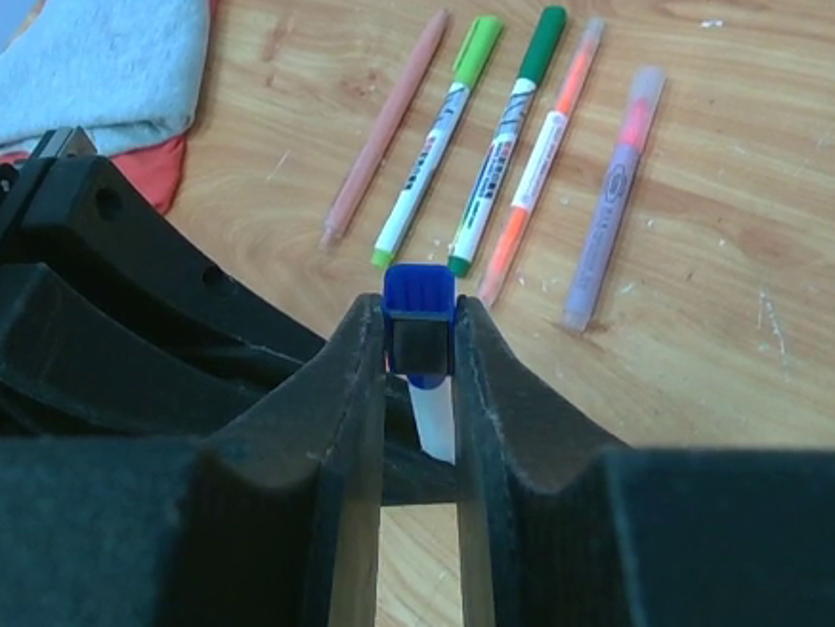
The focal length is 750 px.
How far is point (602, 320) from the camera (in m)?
0.296
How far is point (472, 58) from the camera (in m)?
0.374
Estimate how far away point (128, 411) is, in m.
0.148
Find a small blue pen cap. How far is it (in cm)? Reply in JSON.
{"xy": [421, 291], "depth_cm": 13.7}
